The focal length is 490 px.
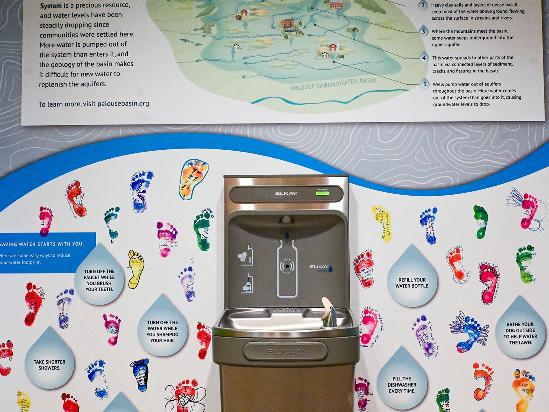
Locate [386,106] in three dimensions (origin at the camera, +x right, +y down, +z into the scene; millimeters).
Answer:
(492, -431, 2130)

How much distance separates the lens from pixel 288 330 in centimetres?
162

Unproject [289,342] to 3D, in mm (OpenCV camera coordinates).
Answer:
(52, 451, 1623)

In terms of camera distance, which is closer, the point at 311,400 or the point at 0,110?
the point at 311,400

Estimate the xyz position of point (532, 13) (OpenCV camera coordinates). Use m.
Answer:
(1.14, -0.85, 2.13)

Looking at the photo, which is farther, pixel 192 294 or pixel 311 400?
pixel 192 294

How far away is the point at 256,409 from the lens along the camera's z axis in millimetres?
1703

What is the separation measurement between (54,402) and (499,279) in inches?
78.1

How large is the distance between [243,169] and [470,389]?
1354 millimetres

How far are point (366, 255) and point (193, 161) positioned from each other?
86cm

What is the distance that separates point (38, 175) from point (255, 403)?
4.50 feet

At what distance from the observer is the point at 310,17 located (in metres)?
2.17

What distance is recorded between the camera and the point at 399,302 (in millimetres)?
2089

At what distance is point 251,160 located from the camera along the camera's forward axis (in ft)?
7.11

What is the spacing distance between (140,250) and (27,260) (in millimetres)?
495

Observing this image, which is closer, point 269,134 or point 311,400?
point 311,400

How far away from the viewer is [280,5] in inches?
86.1

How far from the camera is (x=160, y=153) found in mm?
2187

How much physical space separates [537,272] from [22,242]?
2241 mm

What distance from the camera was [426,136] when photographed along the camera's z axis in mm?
2131

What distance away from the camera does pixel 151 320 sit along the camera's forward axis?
2146mm
